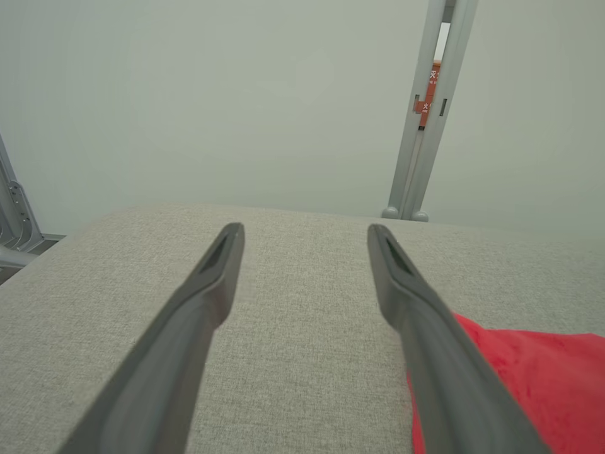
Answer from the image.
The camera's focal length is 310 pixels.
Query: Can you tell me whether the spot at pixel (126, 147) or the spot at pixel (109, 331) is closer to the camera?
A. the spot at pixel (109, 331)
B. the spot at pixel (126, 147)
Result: A.
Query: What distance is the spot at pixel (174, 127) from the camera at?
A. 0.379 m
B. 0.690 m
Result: B.
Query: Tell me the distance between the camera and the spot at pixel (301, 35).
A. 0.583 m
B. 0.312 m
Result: A.
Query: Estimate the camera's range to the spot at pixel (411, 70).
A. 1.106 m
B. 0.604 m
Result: B.
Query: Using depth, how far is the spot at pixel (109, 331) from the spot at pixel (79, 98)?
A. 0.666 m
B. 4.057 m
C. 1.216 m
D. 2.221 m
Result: A.
